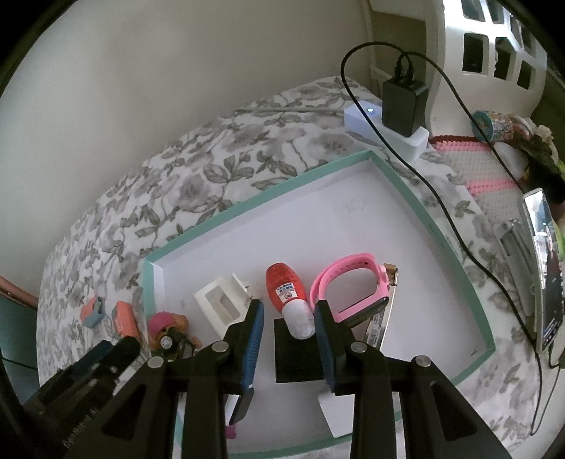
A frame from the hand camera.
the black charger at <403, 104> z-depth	16.5 centimetres
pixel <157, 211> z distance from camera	28.6 centimetres
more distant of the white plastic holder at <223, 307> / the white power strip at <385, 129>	the white power strip
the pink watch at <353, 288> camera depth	17.6 centimetres
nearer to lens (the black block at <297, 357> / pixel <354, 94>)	the black block at <297, 357>
